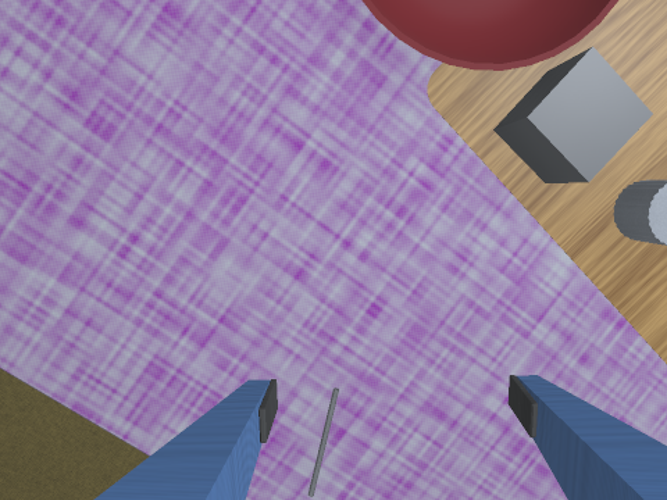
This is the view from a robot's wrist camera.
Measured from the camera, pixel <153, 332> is 0.246 m away.
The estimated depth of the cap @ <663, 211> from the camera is 0.211 m.
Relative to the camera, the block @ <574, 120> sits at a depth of 0.191 m.
